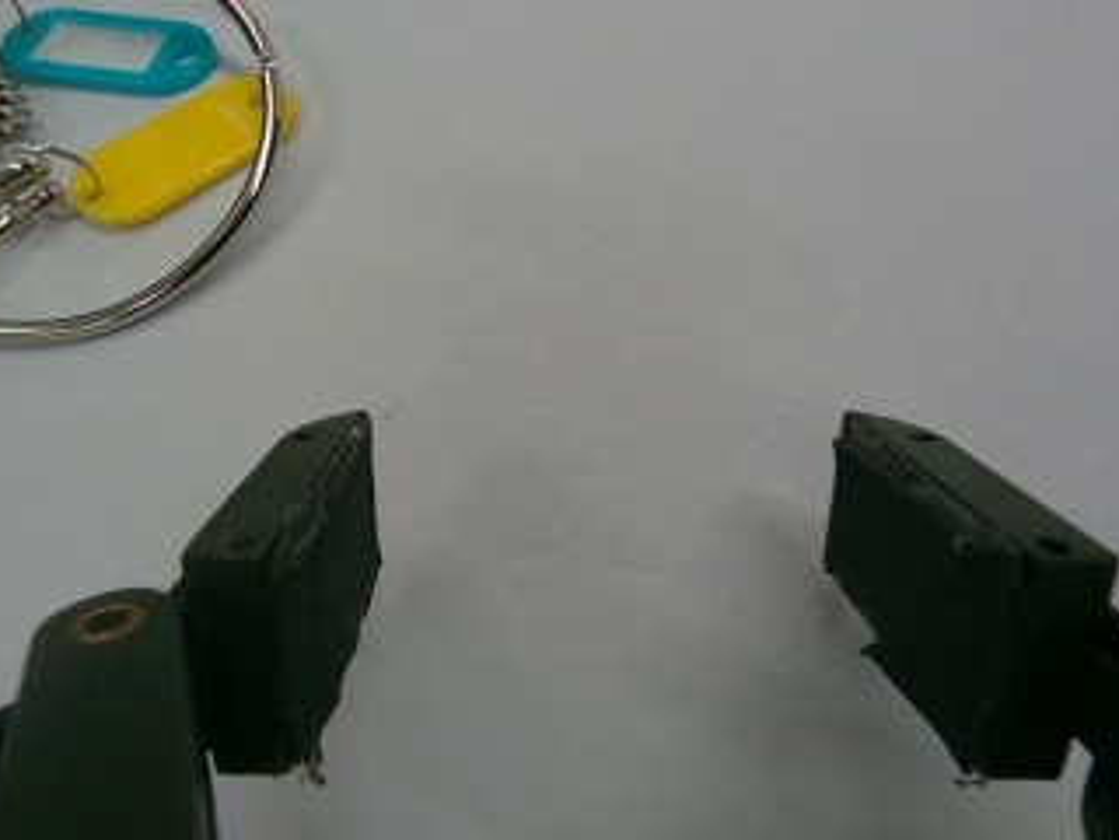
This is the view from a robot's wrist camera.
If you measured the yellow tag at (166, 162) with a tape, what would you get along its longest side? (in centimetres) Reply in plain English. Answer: I'd say 3.9 cm.
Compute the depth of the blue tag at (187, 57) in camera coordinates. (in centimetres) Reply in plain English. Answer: 16.8 cm, roughly.
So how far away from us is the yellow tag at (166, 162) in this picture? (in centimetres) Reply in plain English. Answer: The camera is 14.9 cm from the yellow tag at (166, 162).
